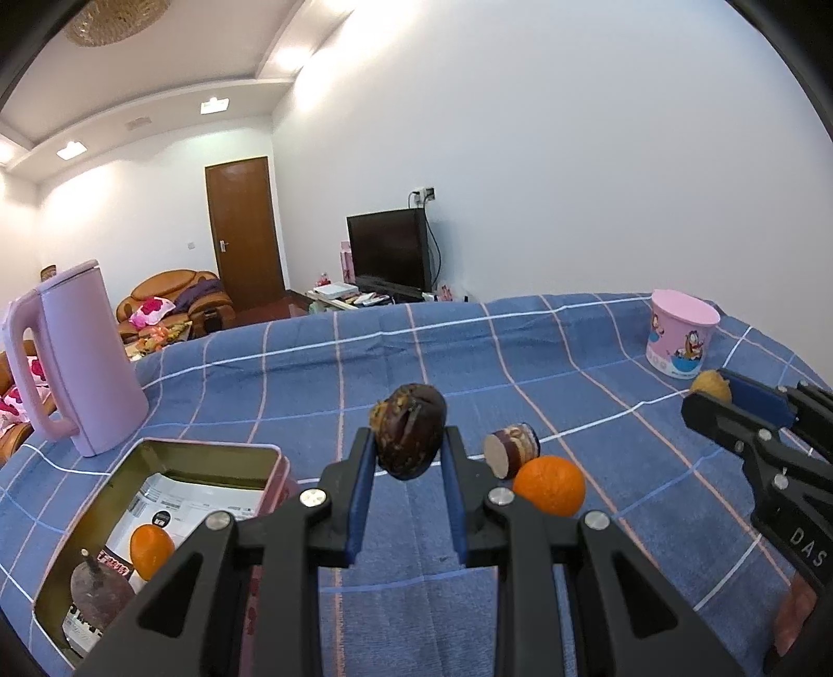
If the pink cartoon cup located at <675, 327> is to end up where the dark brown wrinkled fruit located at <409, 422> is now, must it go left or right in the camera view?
left

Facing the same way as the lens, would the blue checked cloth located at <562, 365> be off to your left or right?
right

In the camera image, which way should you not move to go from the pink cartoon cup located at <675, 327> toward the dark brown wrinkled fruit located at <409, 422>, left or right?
right

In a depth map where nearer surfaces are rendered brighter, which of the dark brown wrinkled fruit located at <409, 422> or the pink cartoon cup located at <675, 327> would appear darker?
the pink cartoon cup

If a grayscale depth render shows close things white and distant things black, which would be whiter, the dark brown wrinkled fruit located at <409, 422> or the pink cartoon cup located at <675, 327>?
the dark brown wrinkled fruit

